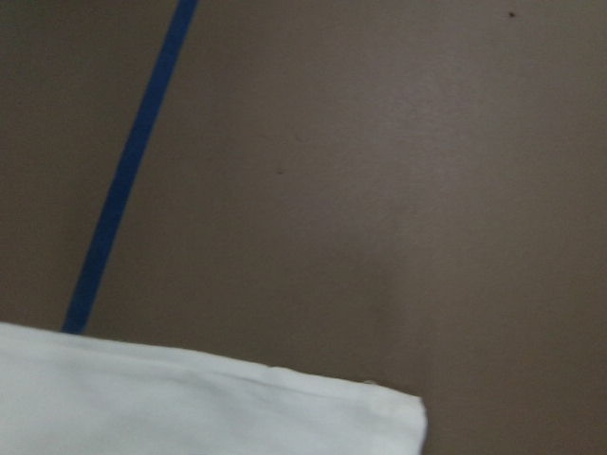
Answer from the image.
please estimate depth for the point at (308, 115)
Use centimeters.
23.4 cm
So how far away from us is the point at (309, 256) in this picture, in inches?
8.6 in
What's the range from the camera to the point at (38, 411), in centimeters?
18.4 cm
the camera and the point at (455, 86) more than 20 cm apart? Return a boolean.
True
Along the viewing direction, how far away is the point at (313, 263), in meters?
0.217 m
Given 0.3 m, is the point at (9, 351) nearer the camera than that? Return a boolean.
True
